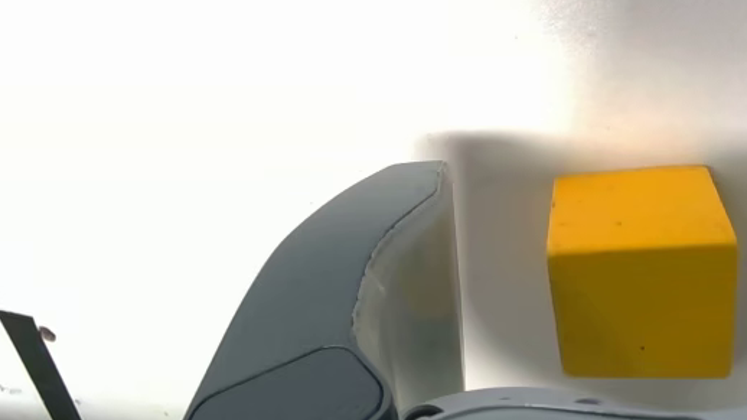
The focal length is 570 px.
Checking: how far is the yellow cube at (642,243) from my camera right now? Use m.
0.122
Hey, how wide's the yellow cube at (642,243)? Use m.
0.039
